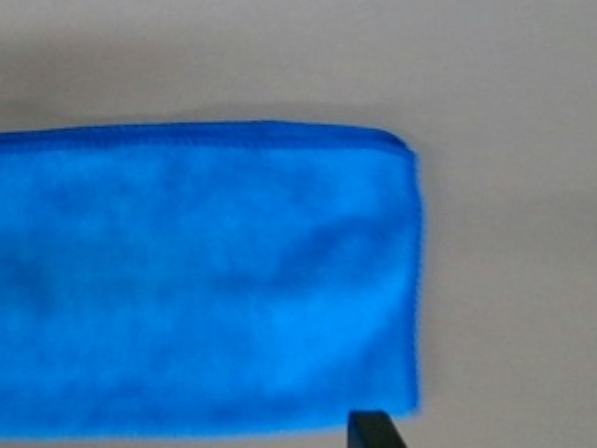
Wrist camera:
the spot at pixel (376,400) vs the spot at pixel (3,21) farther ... The spot at pixel (376,400)
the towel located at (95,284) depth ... 13.3 inches
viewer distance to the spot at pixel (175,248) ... 13.3 inches
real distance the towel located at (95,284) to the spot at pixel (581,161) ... 8.6 inches
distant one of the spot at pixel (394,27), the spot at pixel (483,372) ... The spot at pixel (483,372)
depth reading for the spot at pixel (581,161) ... 14.2 inches
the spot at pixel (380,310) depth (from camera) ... 14.2 inches
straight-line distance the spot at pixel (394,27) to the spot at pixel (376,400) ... 6.7 inches
